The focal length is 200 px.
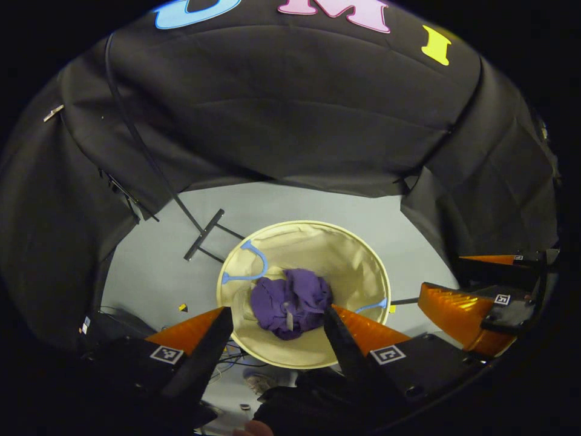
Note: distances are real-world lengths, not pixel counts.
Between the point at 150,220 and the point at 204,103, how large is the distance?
899mm

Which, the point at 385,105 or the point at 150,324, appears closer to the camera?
the point at 385,105

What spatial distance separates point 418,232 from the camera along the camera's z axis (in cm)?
104.4

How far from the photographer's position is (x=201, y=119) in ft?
1.784

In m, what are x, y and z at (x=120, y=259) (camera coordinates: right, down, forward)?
(-1.073, 0.294, 0.847)

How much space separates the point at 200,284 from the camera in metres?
0.814

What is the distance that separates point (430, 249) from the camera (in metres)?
1.007

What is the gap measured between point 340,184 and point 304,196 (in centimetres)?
22.5

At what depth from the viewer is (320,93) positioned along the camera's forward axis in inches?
19.46

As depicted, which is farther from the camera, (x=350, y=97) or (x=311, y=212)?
(x=311, y=212)

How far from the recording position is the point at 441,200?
82.3cm

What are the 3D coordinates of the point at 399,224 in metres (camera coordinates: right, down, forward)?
(0.670, 0.044, 1.051)

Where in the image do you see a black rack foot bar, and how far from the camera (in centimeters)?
(204, 235), 91.7 centimeters

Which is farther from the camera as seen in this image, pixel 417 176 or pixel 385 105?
pixel 417 176

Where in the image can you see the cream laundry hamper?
(347, 254)

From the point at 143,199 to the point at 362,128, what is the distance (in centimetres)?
116.8

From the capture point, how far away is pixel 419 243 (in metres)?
1.017

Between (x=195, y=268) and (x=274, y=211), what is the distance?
0.532m

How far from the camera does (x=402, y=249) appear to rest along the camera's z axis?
3.273ft
